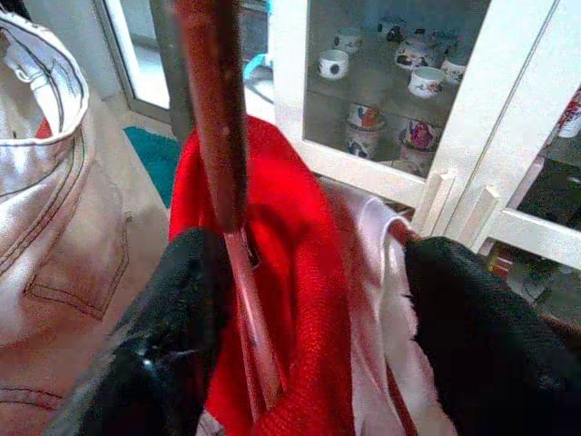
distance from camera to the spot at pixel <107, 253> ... 10.7 in
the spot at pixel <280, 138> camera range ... 6.2 in
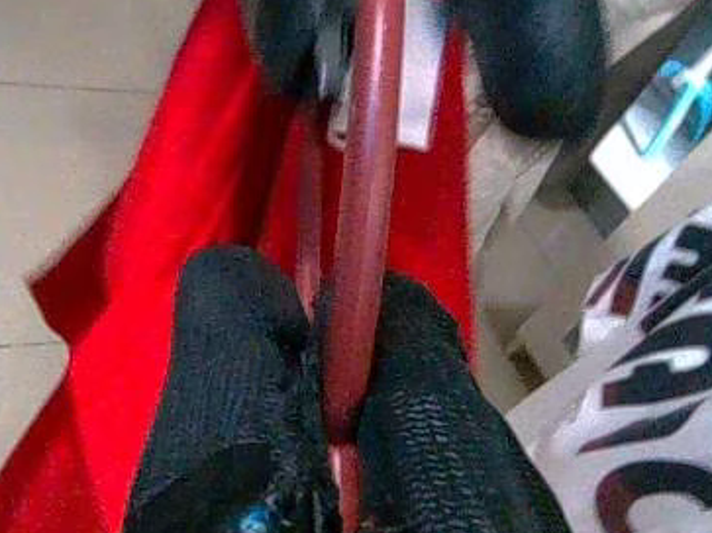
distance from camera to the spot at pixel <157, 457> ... 2.5 in
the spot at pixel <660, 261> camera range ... 25.6 in
